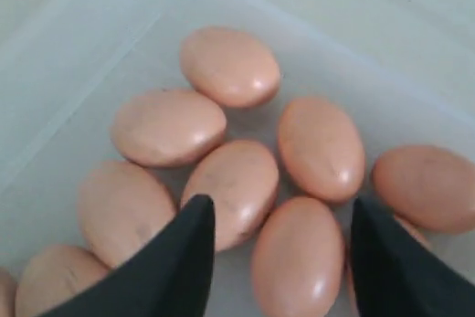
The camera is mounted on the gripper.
[request] How far does the brown egg located at (299, 252) sit to either side of the jaws?
[reply] 0.5 centimeters to the right.
[request] The box located at (102, 45), relative to the gripper: left side or right side?
[reply] Left.
[request] Find the distance between the box located at (102, 45) and the camera.
[reply] 27.9 centimeters.
[request] What's the along-axis gap between the gripper tips and the brown egg located at (299, 252)?
[reply] 6.5 centimeters.
